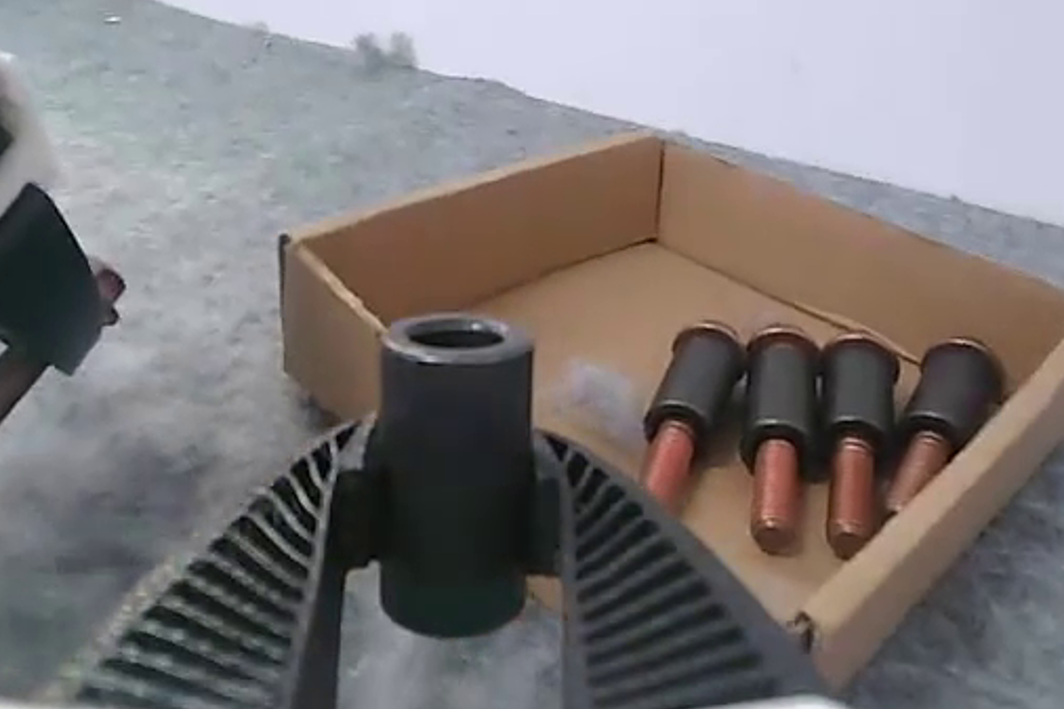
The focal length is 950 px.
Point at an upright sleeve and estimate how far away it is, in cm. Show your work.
Pixel: (453, 409)
Opposite edges: (449, 314), (449, 636)
Apparent size = 636 - 314 = 322 px
Real size ≈ 3.8 cm
Distance from the camera = focal length × real size / apparent size = 950 × 3.8 / 322 = 11.2 cm
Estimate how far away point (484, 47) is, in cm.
49.0
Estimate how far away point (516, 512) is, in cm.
11.4
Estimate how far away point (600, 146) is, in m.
0.30
